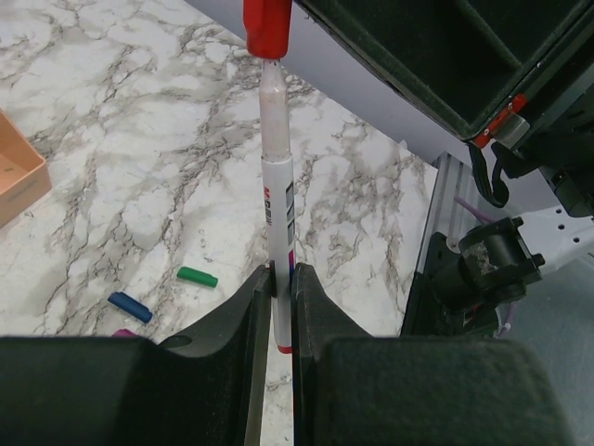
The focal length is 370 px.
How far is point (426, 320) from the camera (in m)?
0.472
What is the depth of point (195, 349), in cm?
6.8
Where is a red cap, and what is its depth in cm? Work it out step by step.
Position in the image: (266, 18)
Edges: (246, 29), (288, 29)
Apparent span = 288 - 246 = 42 px
Real span: about 1.0 cm
Distance from the camera = focal length * real span / apparent span = 370 * 1.0 / 42 = 8.8 cm
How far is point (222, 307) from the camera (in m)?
0.100
